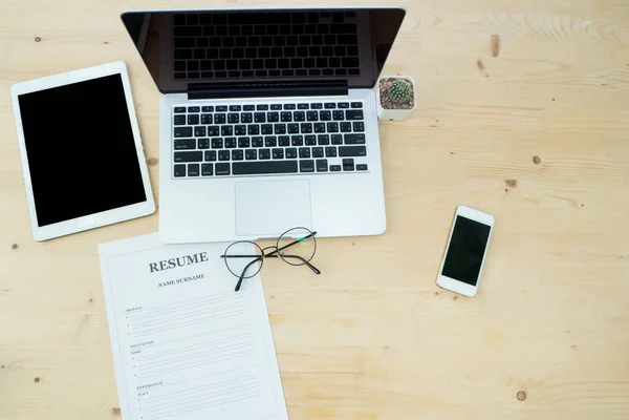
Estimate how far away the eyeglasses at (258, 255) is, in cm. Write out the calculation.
Edge pixels: (220, 257), (316, 236)
Physical span across the line of sight ~ 16.2 cm
Apparent span = sqrt((316 - 220)**2 + (257 - 236)**2) = 98 px
Focal length ~ 460 px
Distance = focal length * physical span / apparent span = 460 * 16.2 / 98 = 76.0 cm
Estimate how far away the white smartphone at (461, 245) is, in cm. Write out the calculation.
Edge pixels: (478, 210), (454, 293)
Physical span across the line of sight ~ 14.2 cm
Apparent span = sqrt((478 - 454)**2 + (293 - 210)**2) = 86 px
Distance = focal length * physical span / apparent span = 460 * 14.2 / 86 = 76.0 cm
